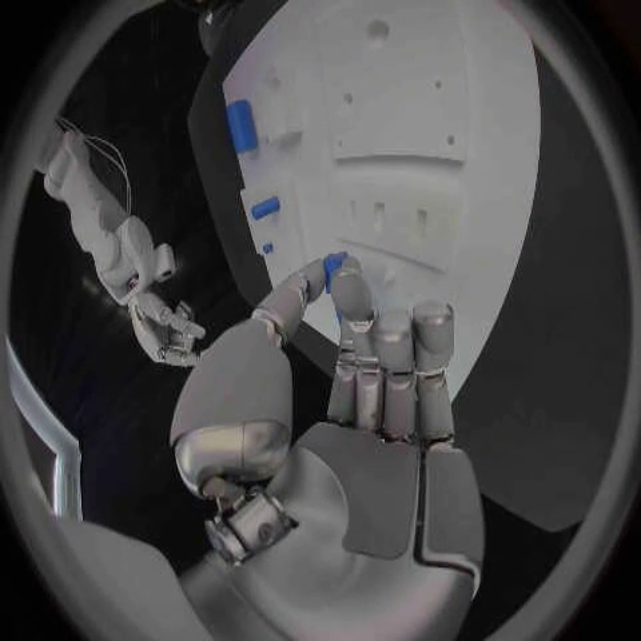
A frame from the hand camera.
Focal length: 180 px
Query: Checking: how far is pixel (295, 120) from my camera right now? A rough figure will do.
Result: 137 millimetres
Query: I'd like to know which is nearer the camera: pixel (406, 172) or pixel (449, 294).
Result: pixel (406, 172)
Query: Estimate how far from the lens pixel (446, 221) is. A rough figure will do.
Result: 101 millimetres
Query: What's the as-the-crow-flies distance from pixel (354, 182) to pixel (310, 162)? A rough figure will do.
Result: 60 millimetres
